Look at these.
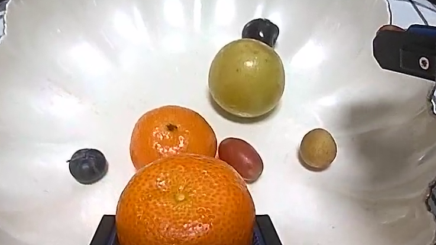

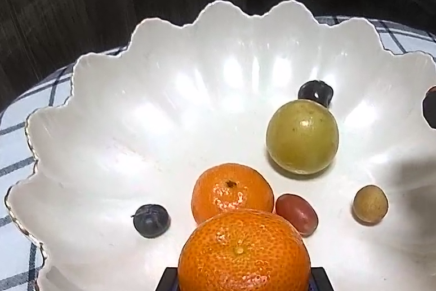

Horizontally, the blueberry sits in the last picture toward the left.
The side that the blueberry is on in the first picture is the left.
